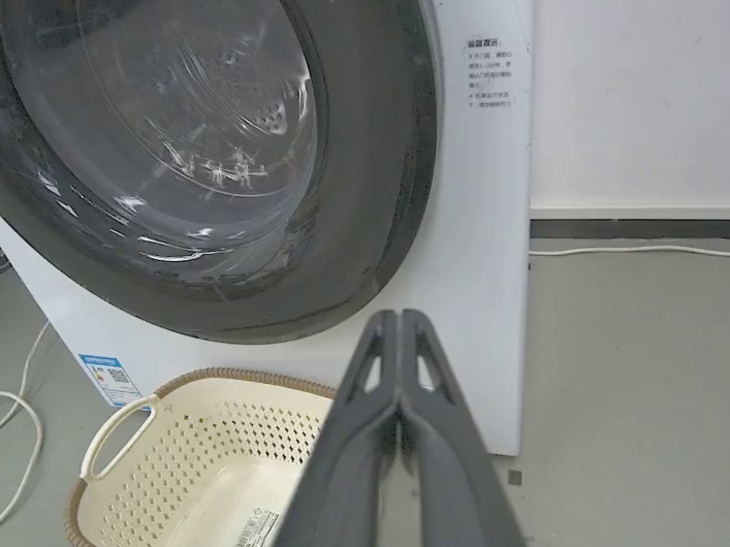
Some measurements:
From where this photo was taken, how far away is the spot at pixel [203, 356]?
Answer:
The camera is 640mm from the spot at pixel [203, 356].
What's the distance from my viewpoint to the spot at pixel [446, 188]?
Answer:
I'd estimate 413mm.
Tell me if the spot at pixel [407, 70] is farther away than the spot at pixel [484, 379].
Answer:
No.
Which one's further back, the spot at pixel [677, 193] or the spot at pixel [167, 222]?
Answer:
The spot at pixel [677, 193] is farther.
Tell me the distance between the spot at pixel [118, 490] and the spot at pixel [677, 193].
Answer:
It comes to 982mm.
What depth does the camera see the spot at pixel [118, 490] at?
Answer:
Around 560mm.
